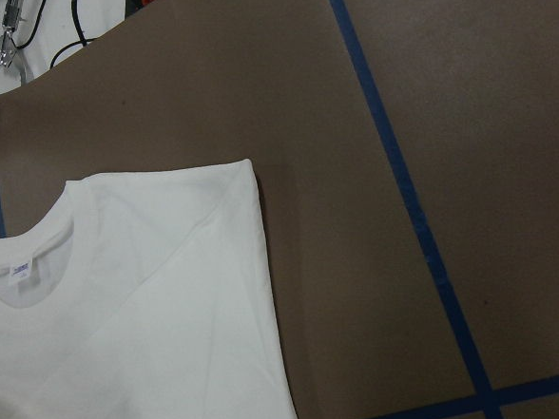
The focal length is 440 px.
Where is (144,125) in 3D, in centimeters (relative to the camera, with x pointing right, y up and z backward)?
(-12.5, 7.7, -40.9)

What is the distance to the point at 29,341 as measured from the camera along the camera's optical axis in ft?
1.431

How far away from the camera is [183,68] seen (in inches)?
15.69

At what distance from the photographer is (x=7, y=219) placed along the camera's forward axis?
1.533ft

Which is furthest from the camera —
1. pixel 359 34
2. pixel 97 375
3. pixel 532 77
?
pixel 97 375

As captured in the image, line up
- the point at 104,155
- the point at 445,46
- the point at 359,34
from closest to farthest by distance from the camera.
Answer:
the point at 445,46, the point at 359,34, the point at 104,155

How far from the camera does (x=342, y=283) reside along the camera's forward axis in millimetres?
319

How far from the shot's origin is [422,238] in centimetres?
30.1

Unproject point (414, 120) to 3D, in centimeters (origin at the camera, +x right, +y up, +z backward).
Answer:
(9.7, 6.4, -31.2)

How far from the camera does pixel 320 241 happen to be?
330 millimetres

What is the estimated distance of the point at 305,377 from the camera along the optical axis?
1.060ft

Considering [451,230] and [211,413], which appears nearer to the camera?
[451,230]

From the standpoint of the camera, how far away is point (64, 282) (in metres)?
0.426

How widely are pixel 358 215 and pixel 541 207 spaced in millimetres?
117

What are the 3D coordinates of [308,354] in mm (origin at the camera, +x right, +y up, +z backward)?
(21, -107, -324)

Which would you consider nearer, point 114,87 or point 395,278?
point 395,278

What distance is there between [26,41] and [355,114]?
542 millimetres

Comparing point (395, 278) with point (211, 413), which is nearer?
point (395, 278)

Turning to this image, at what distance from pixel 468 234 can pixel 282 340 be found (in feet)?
0.506

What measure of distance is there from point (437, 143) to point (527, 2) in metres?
0.110

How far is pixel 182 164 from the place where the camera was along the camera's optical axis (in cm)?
38.8

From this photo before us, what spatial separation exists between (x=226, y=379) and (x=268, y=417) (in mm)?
43

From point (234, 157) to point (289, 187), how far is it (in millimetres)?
58
